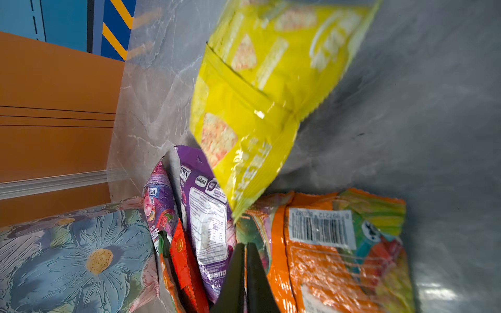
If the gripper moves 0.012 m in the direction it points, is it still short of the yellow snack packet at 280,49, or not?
yes
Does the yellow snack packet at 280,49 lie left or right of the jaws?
right
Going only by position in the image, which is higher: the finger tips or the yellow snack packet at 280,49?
the yellow snack packet at 280,49
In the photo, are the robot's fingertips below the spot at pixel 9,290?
no
